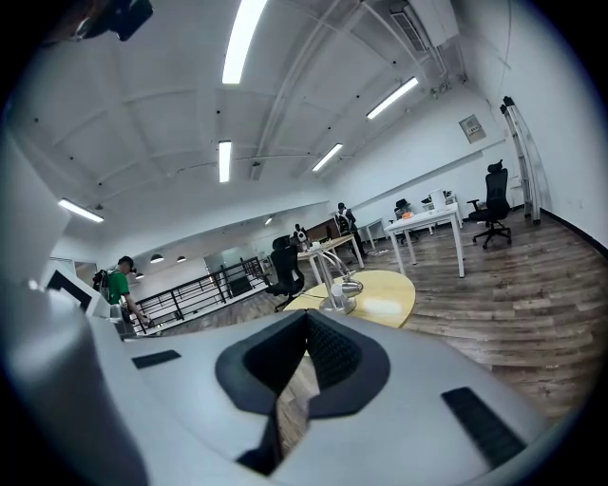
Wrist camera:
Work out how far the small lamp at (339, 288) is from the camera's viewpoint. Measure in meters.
0.47 metres
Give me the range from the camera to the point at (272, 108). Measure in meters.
2.09 metres
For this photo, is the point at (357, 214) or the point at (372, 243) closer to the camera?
the point at (372, 243)
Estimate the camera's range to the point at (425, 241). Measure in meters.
2.66 metres
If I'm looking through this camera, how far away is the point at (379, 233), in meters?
4.59 metres
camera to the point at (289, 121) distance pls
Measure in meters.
2.65 metres
